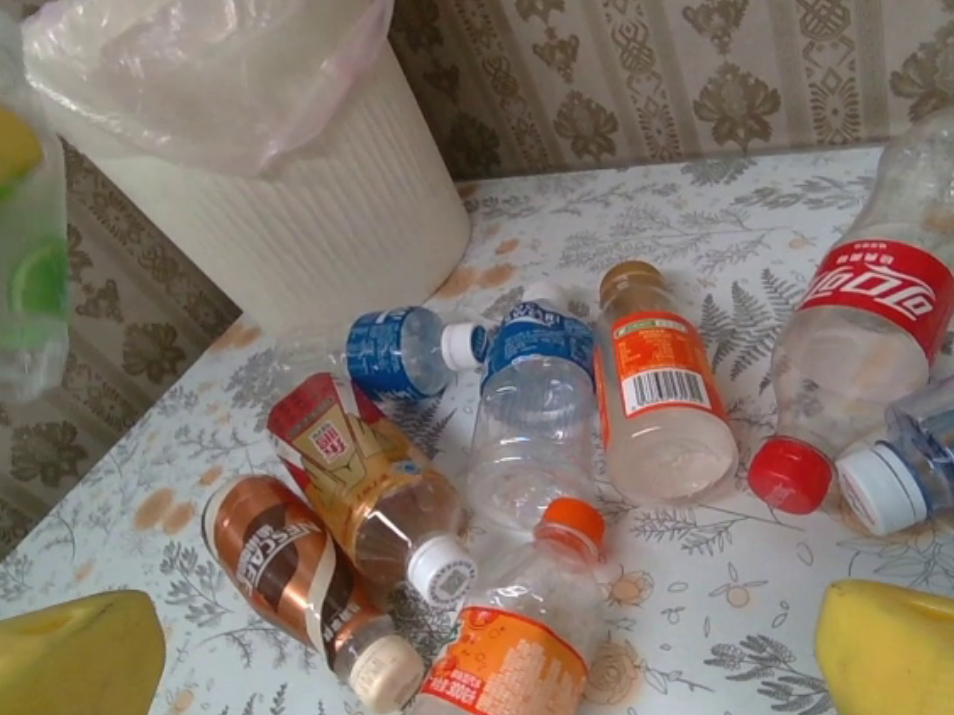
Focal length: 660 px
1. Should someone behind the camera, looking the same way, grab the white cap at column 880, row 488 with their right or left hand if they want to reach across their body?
left
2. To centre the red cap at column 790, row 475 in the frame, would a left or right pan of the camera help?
right
